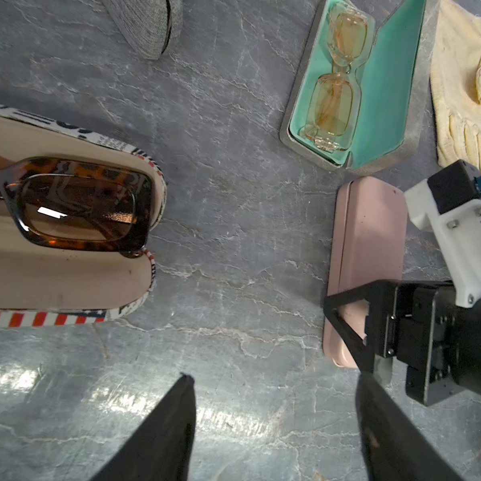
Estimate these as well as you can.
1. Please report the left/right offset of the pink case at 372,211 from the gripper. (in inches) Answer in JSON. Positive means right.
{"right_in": 3.7}
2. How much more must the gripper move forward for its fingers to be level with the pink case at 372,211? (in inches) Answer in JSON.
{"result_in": 6.6}
